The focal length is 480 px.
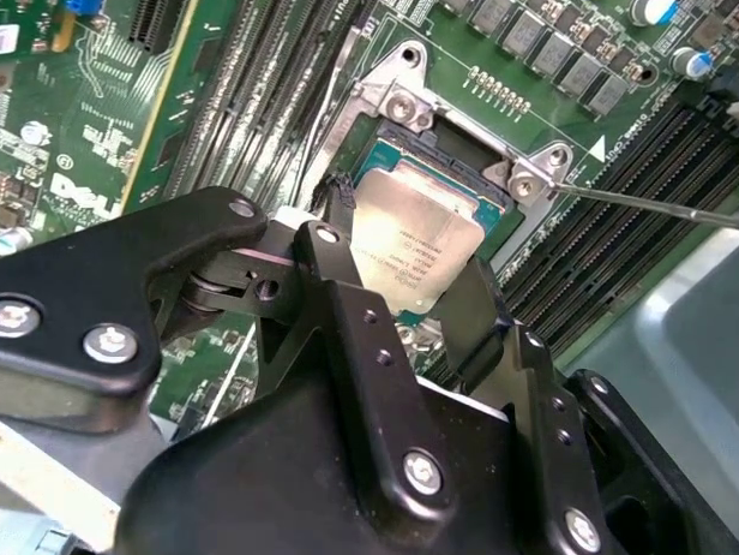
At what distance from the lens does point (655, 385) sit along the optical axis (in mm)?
159

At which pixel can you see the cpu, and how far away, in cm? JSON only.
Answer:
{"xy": [418, 239], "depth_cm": 15.3}

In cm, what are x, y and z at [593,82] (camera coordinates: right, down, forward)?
(6.5, -5.6, 13.6)

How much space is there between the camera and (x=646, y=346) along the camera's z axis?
170mm

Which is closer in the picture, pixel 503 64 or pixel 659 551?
pixel 659 551

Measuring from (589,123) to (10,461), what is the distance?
0.525 feet

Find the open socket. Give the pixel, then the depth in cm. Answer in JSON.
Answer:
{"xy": [446, 141], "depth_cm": 15.0}

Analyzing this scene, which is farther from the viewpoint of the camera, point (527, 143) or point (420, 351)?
point (420, 351)

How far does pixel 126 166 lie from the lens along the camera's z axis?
0.161 m

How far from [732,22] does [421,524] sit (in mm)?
156

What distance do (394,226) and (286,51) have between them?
0.200 ft

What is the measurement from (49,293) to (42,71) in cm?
11.9

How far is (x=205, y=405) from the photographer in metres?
0.219

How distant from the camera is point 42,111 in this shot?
152 millimetres

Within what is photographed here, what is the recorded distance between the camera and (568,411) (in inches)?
3.79

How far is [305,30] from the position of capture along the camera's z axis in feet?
0.445

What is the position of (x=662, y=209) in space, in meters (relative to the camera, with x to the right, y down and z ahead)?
(0.069, -0.016, 0.111)

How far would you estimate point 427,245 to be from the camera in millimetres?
155
